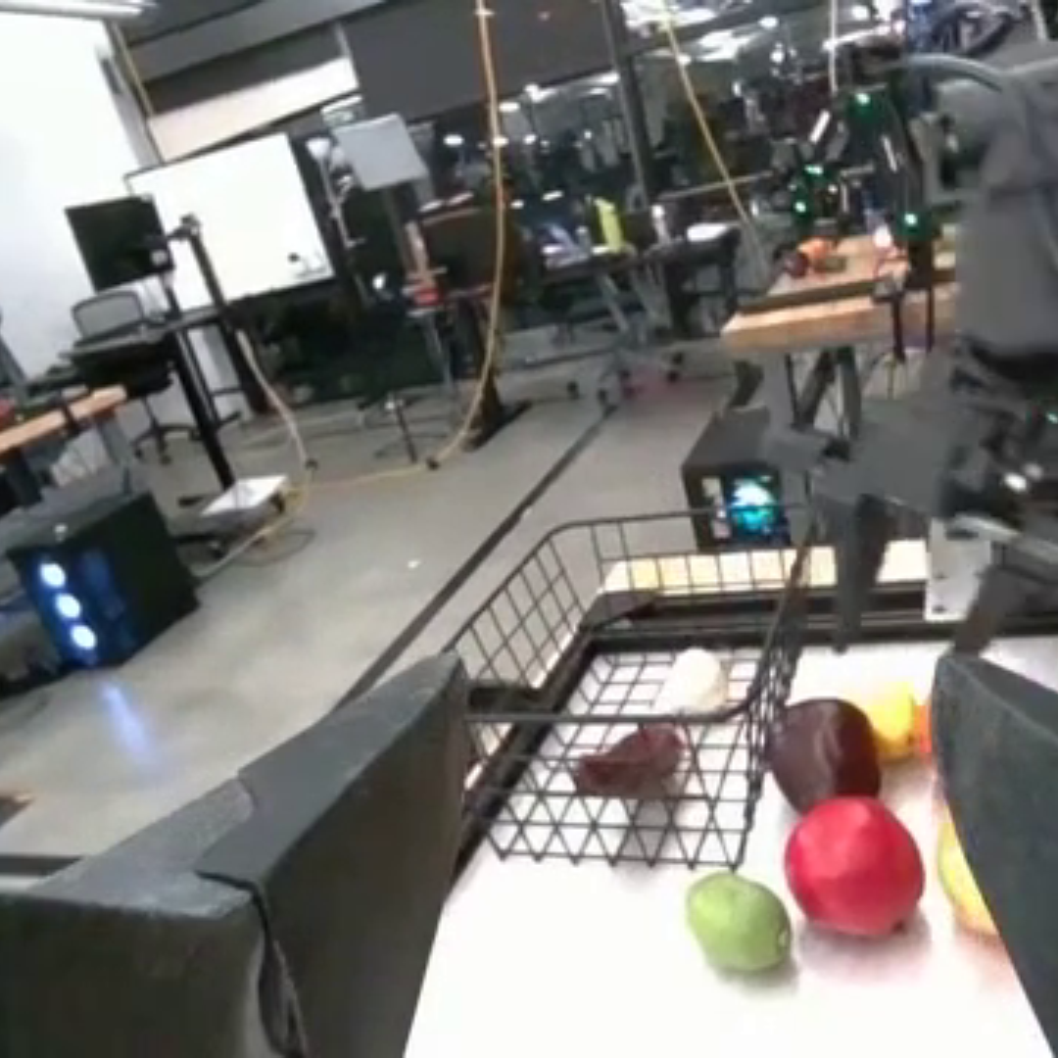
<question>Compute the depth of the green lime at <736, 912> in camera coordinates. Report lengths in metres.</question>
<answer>0.473 metres</answer>
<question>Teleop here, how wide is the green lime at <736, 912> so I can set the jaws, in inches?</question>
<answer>2.0 inches</answer>
